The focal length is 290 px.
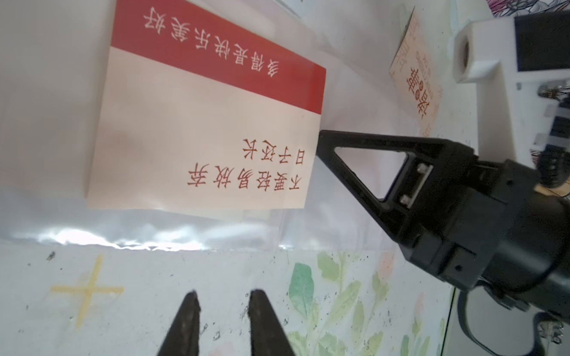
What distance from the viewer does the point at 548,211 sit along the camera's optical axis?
0.637ft

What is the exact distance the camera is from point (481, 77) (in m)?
0.211

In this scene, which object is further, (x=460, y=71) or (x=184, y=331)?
(x=460, y=71)

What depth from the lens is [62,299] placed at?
11.9 cm

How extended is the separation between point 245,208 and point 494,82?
0.560 feet

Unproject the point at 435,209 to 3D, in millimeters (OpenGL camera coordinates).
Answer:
(86, -16, -196)

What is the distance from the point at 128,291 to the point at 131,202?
47 millimetres

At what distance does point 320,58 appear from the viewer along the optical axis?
21.9cm

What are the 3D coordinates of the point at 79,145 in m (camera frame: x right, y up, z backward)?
(-0.085, 0.012, -0.106)

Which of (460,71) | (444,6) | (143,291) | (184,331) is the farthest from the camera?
(444,6)

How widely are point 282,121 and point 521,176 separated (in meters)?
0.124

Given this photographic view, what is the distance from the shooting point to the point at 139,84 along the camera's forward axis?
4.70 inches

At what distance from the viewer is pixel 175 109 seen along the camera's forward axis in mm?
133

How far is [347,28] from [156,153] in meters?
0.203

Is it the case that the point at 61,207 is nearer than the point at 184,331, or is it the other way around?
the point at 184,331

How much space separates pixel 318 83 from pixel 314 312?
186 millimetres

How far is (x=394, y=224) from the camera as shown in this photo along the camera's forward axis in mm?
206

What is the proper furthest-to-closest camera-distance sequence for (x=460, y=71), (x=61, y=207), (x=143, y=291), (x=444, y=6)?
(x=444, y=6), (x=460, y=71), (x=143, y=291), (x=61, y=207)

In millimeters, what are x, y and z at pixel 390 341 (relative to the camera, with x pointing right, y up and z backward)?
(126, -191, -424)

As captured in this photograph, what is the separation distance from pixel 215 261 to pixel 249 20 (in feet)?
0.458

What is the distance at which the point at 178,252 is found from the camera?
0.161 m

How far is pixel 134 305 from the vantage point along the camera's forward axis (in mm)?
146

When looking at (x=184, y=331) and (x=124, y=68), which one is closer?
(x=184, y=331)
